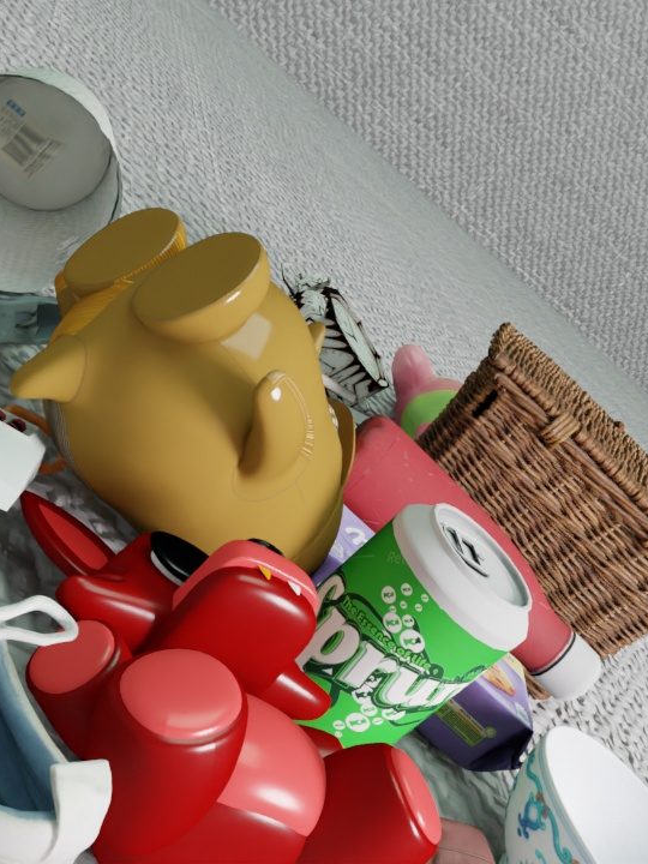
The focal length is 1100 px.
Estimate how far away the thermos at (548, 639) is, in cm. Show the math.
Edge pixels: (355, 440), (599, 677)
True size across the view ≈ 23.6 cm
Size in pixels = √((599 - 355)² + (677 - 440)²) = 340 px
Distance = focal length × true size / size in pixels = 1100 × 23.6 / 340 = 76.4 cm
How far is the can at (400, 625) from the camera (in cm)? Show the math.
Edge pixels: (302, 724), (508, 556)
True size across the view ≈ 13.8 cm
Size in pixels = √((508 - 302)² + (724 - 556)²) = 266 px
Distance = focal length × true size / size in pixels = 1100 × 13.8 / 266 = 57.1 cm
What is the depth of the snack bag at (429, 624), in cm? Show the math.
Edge pixels: (303, 725), (505, 552)
True size across the view ≈ 16.9 cm
Size in pixels = √((505 - 303)² + (725 - 552)²) = 266 px
Distance = focal length × true size / size in pixels = 1100 × 16.9 / 266 = 69.9 cm
